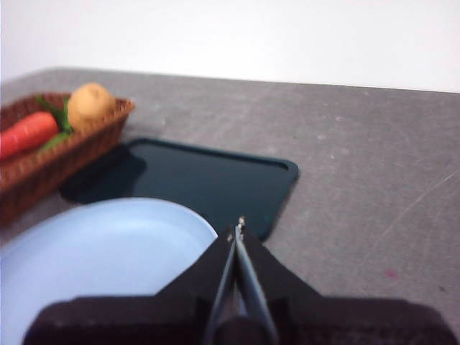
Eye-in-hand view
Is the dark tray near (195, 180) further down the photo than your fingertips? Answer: No.
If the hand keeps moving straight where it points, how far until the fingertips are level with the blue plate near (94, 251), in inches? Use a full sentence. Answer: Moving straight along its axis, the tool tip reaches the level of the blue plate near (94, 251) after 6 inches.
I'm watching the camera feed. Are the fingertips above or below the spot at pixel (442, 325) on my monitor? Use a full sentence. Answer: In the image, the fingertips are above the spot at pixel (442, 325).
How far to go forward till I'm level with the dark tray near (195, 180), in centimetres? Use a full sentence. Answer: The forward offset of the dark tray near (195, 180) from the gripper's fingertips along the approach axis is 25 centimetres.
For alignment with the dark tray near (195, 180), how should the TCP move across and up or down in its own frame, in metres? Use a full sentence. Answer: To center the dark tray near (195, 180) on the tool axis, the gripper moves 0.05 metres to the left and 0.08 metres down.
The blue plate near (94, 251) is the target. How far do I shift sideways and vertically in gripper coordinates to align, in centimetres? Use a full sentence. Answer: Aligning the claw with the blue plate near (94, 251) in the gripper frame takes 13 centimetres to the left and 11 centimetres down.
